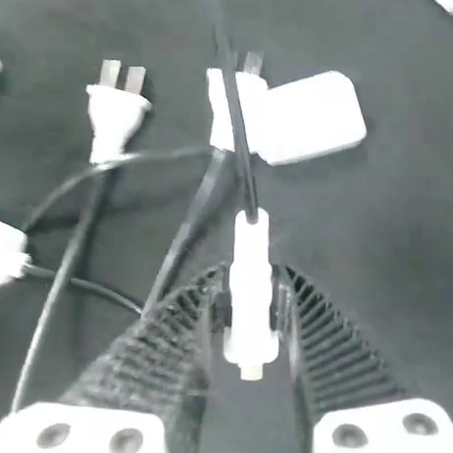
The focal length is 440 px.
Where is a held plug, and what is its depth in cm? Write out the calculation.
Location: (250, 245)
Opposite edges: (251, 224), (251, 379)
Size in the image = 379 − 224 = 155 px
Physical size ≈ 4.4 cm
Distance = focal length × physical size / size in the image = 440 × 4.4 / 155 = 12.5 cm
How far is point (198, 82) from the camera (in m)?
0.225
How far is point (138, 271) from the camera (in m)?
0.222
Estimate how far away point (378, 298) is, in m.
0.221
